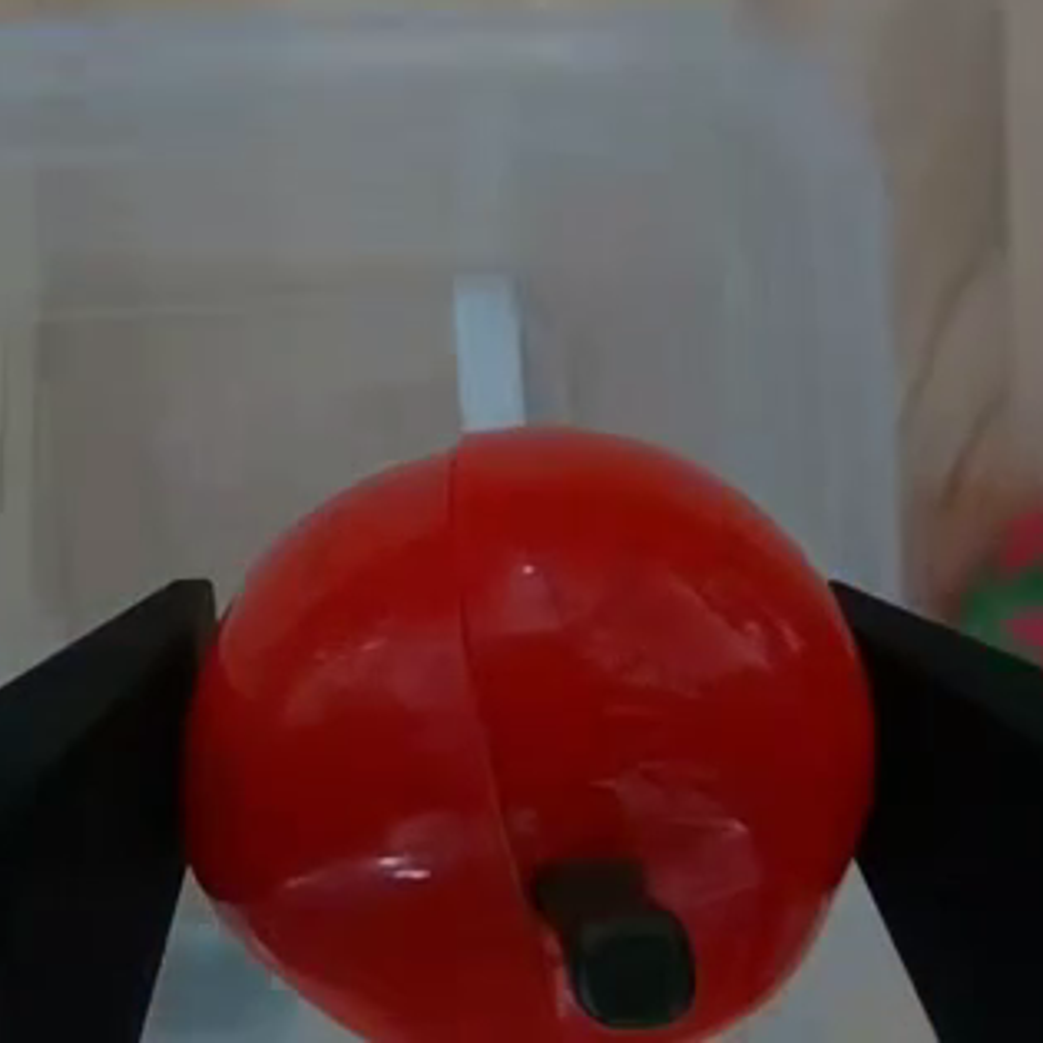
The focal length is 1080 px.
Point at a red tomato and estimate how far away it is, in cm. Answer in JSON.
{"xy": [521, 726], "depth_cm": 7.8}
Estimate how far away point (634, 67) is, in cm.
22.1
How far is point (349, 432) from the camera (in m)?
0.22
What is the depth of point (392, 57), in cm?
21.9
